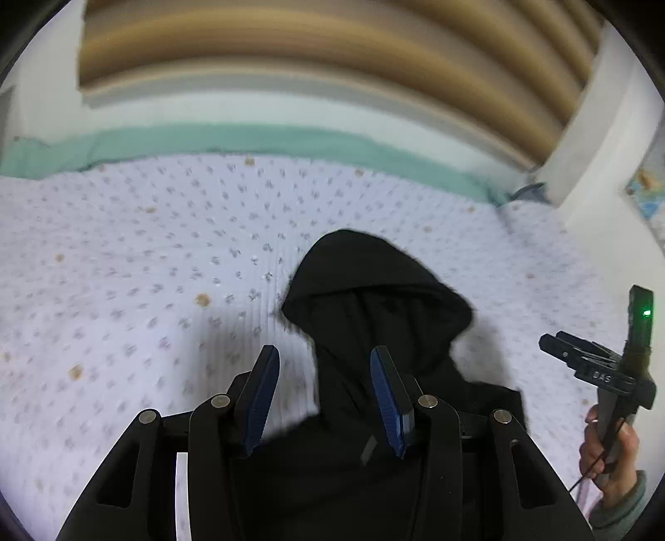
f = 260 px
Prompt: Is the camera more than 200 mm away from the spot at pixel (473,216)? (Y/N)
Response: Y.

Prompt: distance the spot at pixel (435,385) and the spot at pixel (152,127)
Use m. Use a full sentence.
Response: The spot at pixel (435,385) and the spot at pixel (152,127) sit about 0.727 m from each other.

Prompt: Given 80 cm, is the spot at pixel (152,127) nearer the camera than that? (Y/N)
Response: Y.

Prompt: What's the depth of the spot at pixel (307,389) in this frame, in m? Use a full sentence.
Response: Along the camera's viewing axis, the spot at pixel (307,389) is 0.301 m out.

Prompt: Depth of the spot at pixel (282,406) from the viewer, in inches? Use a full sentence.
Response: Seen from the camera, the spot at pixel (282,406) lies at a depth of 11.0 in.

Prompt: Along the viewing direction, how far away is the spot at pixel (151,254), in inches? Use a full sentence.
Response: From the lens, the spot at pixel (151,254) is about 12.4 in away.

